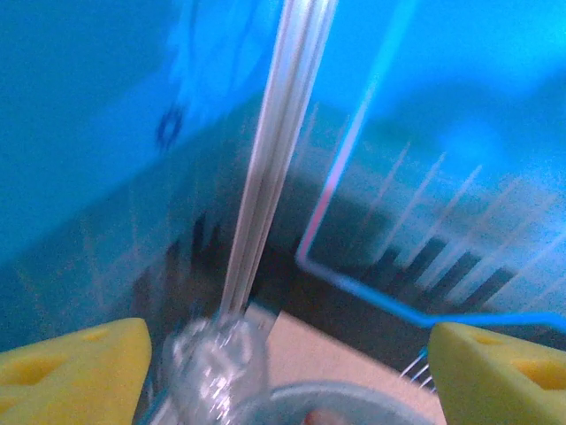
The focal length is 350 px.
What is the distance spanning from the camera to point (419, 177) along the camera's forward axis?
38.5 cm

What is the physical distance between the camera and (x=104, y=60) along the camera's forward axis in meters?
0.15

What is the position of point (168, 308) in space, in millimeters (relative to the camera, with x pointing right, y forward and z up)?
(-127, 380, -107)

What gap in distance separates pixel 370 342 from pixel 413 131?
0.38 m

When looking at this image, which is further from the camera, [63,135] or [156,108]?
[156,108]

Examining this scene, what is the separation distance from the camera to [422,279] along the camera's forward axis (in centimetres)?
46.4

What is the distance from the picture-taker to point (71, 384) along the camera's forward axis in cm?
6.2

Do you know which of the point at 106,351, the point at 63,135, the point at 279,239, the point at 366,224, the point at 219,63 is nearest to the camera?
the point at 106,351

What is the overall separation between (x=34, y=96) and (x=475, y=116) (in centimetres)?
34.6

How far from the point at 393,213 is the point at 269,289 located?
0.921 ft

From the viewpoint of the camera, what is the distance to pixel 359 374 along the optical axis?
0.58 metres

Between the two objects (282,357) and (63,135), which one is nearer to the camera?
(63,135)

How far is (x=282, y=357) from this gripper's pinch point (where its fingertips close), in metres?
0.52

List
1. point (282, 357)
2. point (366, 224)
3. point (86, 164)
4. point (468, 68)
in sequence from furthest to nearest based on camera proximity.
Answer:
point (282, 357)
point (366, 224)
point (468, 68)
point (86, 164)

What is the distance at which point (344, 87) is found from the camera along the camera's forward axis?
358 millimetres

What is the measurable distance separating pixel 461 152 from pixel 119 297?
347mm

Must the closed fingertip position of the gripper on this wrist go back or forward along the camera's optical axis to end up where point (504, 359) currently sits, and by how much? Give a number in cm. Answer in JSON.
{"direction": "back", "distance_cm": 2.5}

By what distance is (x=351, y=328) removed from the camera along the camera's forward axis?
22.77 inches

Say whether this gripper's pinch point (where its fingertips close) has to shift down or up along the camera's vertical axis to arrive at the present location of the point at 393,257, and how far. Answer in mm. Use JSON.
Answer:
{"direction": "down", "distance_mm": 26}

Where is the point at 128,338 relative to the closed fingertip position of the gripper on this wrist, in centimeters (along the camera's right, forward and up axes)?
(-3.8, -1.1, 0.4)

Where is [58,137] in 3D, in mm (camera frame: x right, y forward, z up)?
(-97, 148, 32)

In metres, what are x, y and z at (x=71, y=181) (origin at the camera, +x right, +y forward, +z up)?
(-0.103, 0.166, 0.015)

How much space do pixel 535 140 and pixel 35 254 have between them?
1.310ft

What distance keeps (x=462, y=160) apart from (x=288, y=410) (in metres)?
0.29

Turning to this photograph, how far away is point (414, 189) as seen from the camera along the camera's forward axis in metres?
0.40

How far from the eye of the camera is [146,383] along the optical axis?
42.7 cm

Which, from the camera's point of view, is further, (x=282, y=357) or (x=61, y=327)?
(x=282, y=357)
